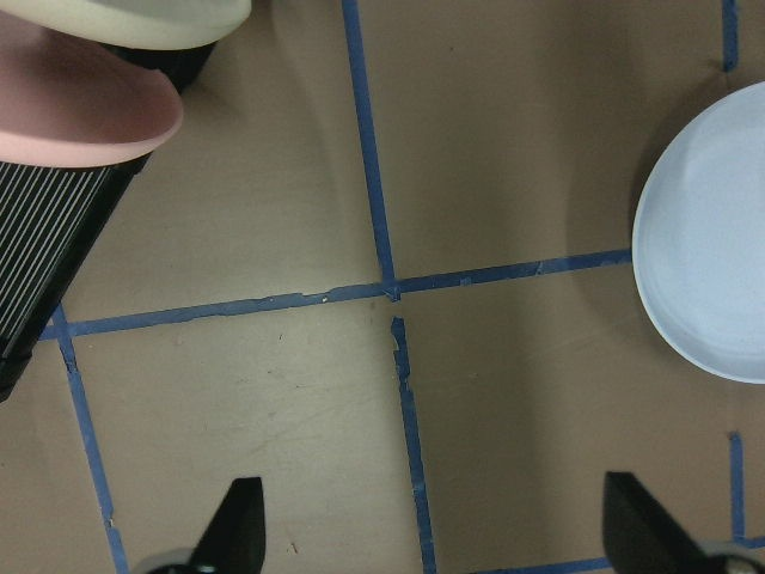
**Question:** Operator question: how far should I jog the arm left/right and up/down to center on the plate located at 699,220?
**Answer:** Right by 20.3 cm, then up by 7.9 cm

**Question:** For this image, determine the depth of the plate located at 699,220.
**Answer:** Approx. 38.2 cm

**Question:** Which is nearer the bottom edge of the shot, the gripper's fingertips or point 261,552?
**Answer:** Point 261,552

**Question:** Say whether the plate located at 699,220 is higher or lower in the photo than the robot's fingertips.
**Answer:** Higher

